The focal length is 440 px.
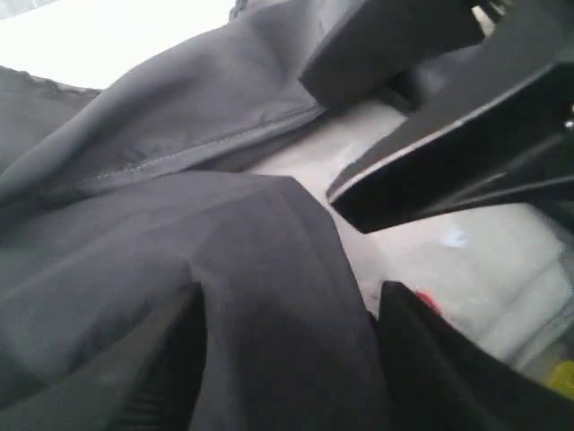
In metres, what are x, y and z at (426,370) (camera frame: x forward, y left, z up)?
(0.084, -0.027, -0.033)

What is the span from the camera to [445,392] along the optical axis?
0.244ft

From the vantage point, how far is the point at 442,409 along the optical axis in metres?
0.076

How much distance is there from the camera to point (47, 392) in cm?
6.9

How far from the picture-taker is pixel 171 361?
8.9 cm

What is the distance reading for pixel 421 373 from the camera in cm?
8.7

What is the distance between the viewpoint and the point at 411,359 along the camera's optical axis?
0.093 metres

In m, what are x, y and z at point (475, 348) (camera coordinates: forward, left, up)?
(0.084, -0.036, -0.029)

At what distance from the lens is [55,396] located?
0.068 metres

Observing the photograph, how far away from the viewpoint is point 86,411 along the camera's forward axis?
6.3 centimetres

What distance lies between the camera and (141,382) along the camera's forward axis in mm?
72
